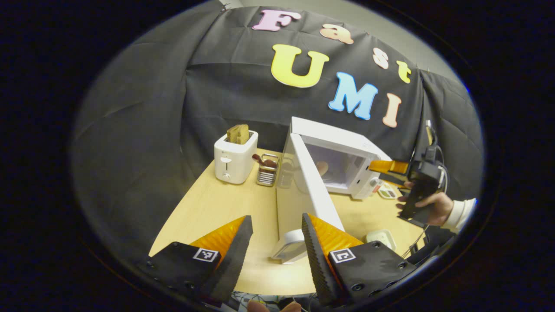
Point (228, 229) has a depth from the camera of 105mm.
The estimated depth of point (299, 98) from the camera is 759mm.
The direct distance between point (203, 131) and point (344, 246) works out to 911mm.
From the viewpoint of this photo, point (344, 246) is 74mm away.
